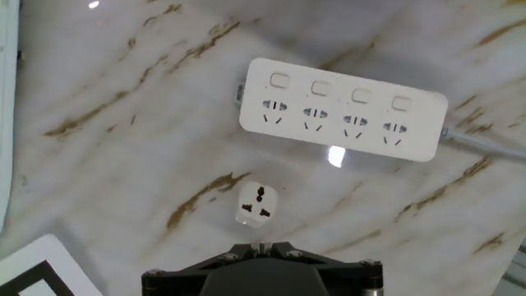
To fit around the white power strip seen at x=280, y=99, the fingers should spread 2.7 inches.
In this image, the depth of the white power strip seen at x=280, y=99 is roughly 14.5 inches.
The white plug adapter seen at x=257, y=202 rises 1.6 inches from the tabletop.
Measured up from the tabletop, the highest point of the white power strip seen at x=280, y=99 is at 1.2 inches.
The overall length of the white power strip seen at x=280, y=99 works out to 8.1 inches.
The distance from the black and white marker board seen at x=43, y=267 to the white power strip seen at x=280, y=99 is 12.3 inches.
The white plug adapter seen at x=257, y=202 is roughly 1.6 inches across.
